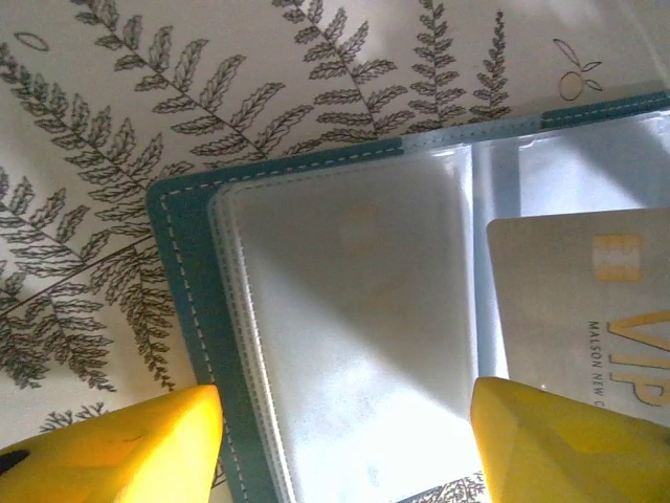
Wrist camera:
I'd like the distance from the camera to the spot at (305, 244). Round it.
9 cm
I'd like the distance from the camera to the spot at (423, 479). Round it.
12 cm
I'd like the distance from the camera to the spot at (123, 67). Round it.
8 cm
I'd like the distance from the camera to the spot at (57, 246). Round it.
8 cm
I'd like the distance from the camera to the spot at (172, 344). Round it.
10 cm
